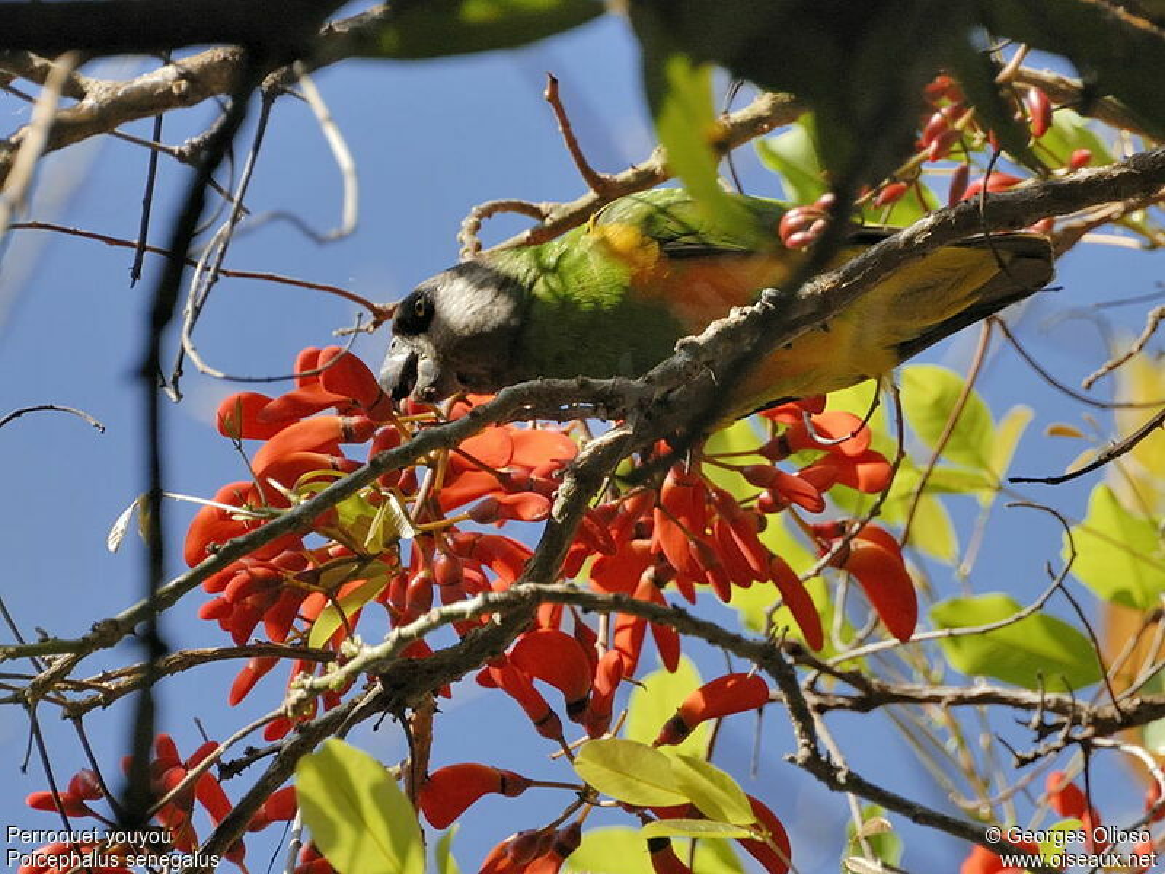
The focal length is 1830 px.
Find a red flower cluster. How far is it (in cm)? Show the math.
Position in the image: (363, 519)
Edges: (191, 565), (575, 446)
Size in pixels = sqrt((575 - 191)^2 + (565 - 446)^2) = 402 px
Actual size ≈ 11.0 cm
Depth = focal length * actual size / size in pixels = 1830 * 11.0 / 402 = 50.1 cm
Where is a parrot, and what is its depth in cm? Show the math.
Position in the image: (676, 299)
Edges: (396, 322), (1049, 276)
Size in pixels = sqrt((1049 - 396)^2 + (322 - 276)^2) = 655 px
Actual size ≈ 23.0 cm
Depth = focal length * actual size / size in pixels = 1830 * 23.0 / 655 = 64.3 cm
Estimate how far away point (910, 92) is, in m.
0.320
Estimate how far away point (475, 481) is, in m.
0.509
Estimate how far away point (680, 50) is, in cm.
31.9
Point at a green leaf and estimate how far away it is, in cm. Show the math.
Position in the image: (1015, 644)
Edges: (931, 618), (1100, 670)
Size in pixels = sqrt((1100 - 931)^2 + (670 - 618)^2) = 177 px
Actual size ≈ 5.7 cm
Depth = focal length * actual size / size in pixels = 1830 * 5.7 / 177 = 58.9 cm
